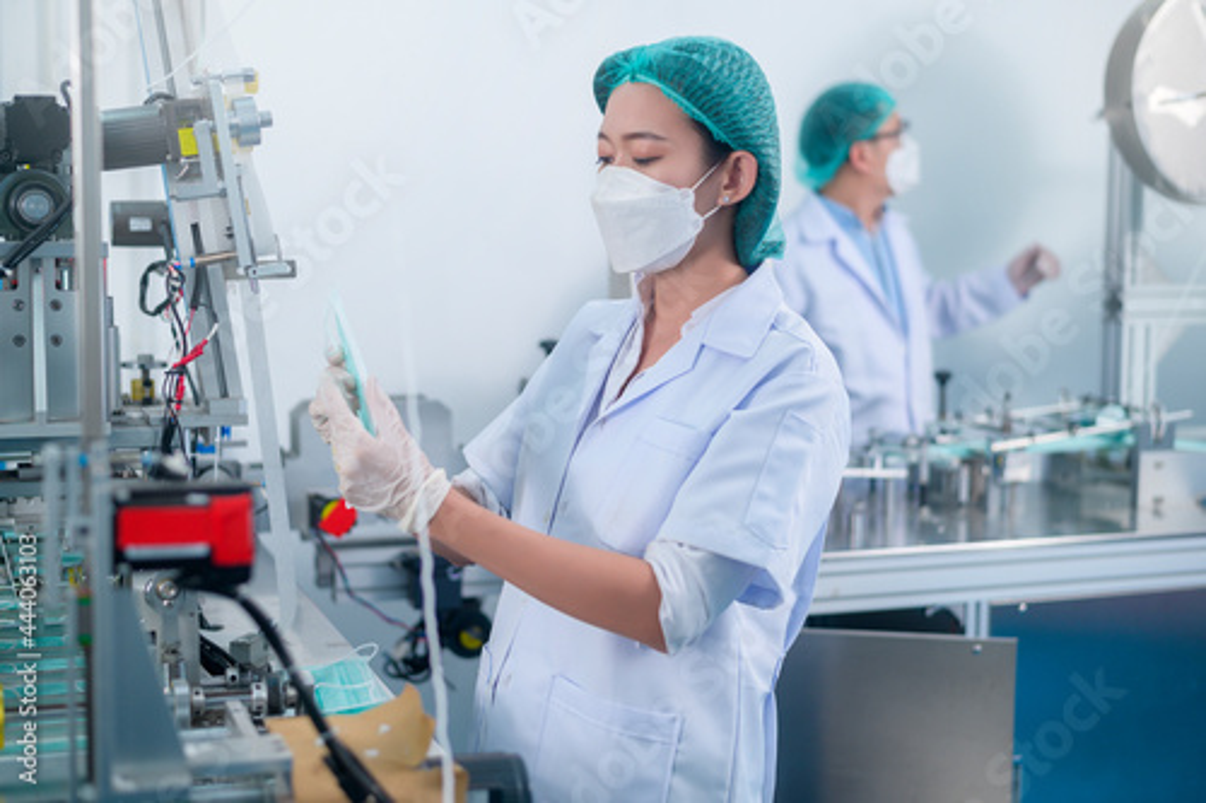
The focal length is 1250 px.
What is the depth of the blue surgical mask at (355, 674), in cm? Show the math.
Edge pixels: (307, 673), (377, 649)
Actual size ≈ 8.4 cm
Size in the image = √((377 - 307)² + (673 - 649)²) = 74 px
Depth = focal length × actual size / size in the image = 1250 × 8.4 / 74 = 141.9 cm
